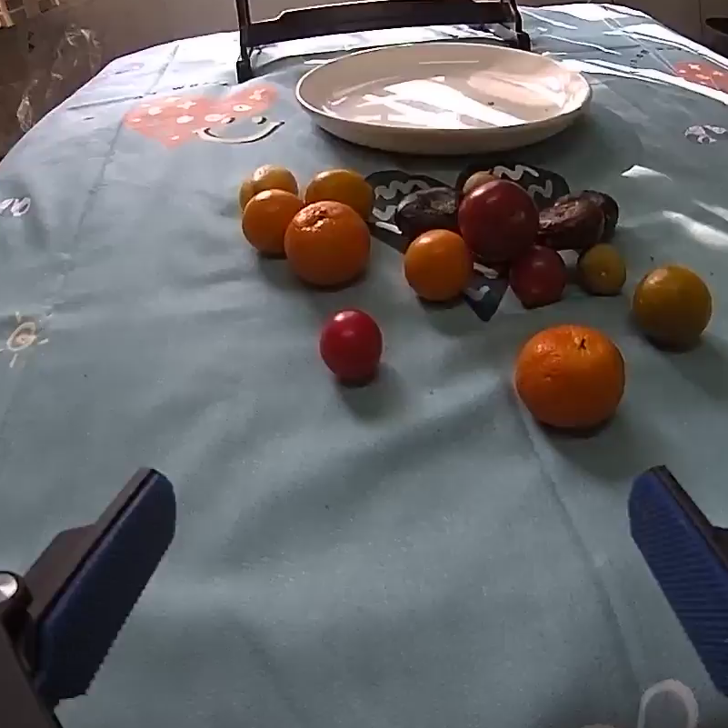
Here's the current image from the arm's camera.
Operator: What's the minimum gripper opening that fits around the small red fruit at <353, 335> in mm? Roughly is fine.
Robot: 27 millimetres
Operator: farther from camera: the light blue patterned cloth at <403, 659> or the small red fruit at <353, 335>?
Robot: The small red fruit
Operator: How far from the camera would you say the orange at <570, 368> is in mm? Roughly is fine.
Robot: 204 millimetres
